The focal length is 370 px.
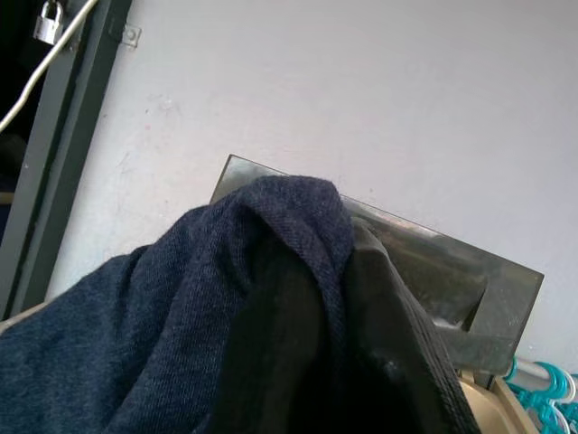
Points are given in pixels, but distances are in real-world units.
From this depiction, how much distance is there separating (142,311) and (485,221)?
63.0 cm

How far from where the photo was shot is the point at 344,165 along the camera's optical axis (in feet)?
2.071

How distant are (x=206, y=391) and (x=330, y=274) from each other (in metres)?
0.035

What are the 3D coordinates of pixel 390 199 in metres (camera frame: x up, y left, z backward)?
(0.020, -0.171, -0.625)

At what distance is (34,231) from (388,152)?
64.9 centimetres

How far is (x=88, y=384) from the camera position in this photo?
90mm

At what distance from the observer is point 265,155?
2.117ft

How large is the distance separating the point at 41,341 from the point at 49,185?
668 mm

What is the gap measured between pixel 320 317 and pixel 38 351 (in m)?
0.088

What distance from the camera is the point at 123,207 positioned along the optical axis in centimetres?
68.7

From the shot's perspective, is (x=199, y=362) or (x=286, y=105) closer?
(x=199, y=362)

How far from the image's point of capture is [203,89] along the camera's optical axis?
0.649 meters

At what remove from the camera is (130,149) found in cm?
67.4

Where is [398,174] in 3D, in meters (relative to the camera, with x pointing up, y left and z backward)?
(0.062, -0.184, -0.622)

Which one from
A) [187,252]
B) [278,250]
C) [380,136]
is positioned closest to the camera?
[278,250]

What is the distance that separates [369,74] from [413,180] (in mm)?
191

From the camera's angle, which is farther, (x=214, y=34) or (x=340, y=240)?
(x=214, y=34)

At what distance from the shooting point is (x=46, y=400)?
9.3cm

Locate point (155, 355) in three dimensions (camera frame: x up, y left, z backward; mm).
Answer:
(-31, 28, -77)

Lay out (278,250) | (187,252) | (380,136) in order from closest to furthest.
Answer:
(278,250)
(187,252)
(380,136)

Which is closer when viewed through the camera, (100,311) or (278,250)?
(278,250)

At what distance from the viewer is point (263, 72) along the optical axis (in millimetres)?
635

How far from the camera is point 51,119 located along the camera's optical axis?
2.083 ft
